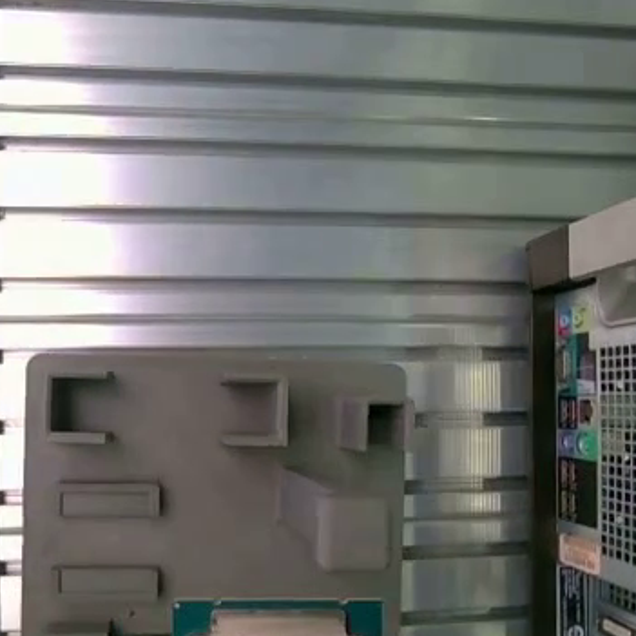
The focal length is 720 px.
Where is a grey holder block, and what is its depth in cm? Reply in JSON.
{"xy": [346, 526], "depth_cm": 27.6}
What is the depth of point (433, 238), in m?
0.430
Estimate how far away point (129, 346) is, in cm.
41.1
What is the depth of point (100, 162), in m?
0.407
